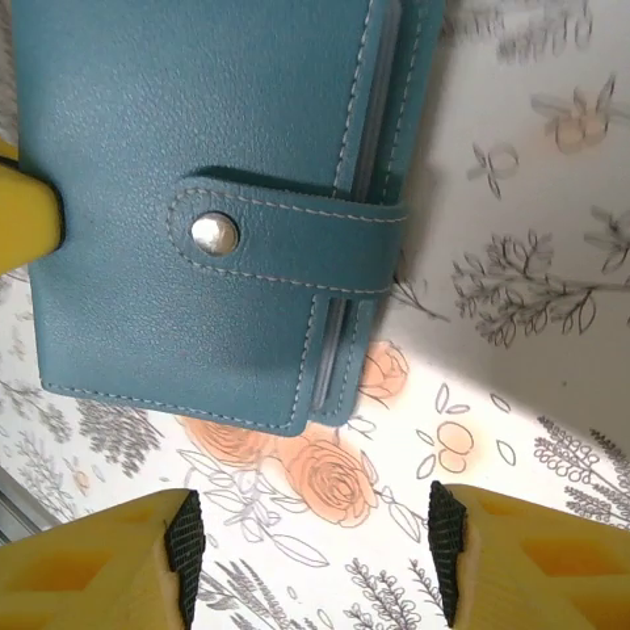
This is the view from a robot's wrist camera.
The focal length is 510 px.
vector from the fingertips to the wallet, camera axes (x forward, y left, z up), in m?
[0.009, 0.019, 0.069]
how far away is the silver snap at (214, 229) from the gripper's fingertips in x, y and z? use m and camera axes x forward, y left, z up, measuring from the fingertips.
[0.013, 0.021, 0.053]
